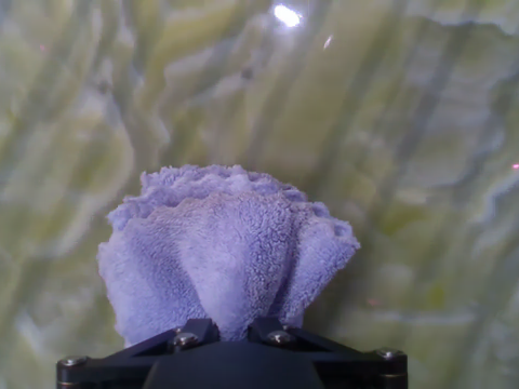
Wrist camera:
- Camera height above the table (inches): 11.0
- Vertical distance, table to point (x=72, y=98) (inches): 0.0
